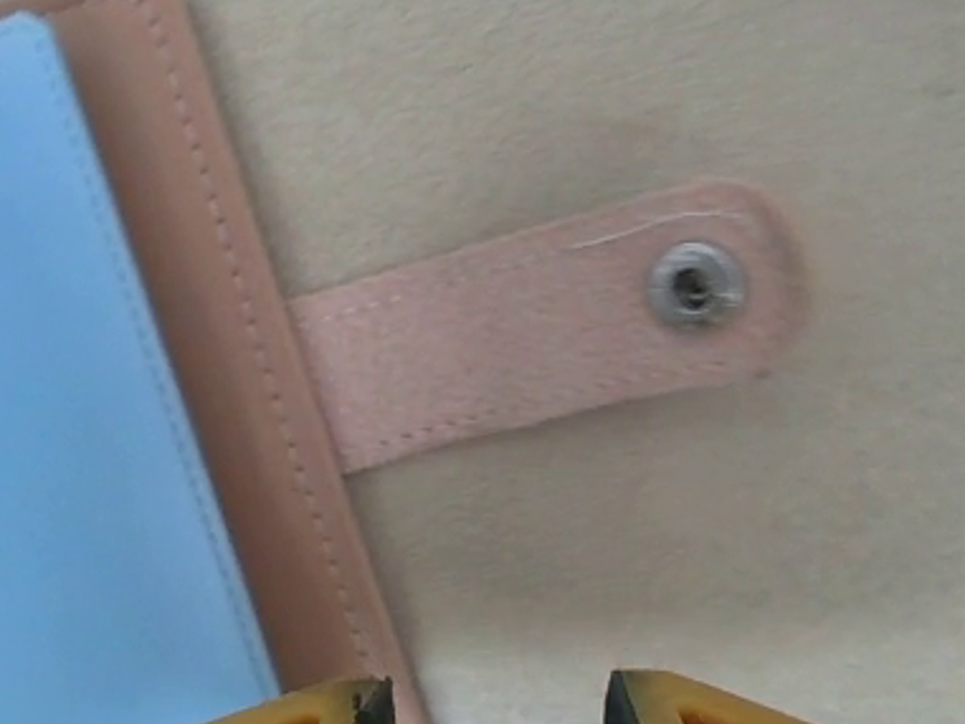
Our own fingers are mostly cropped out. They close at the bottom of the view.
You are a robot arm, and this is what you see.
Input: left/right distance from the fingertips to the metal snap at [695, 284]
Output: Right 0.9 in.
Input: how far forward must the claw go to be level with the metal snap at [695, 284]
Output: About 1.5 in.
